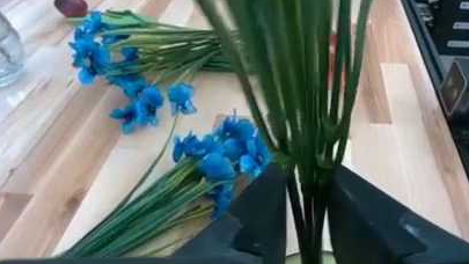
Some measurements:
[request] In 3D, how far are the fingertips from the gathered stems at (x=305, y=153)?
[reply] approximately 17 millimeters
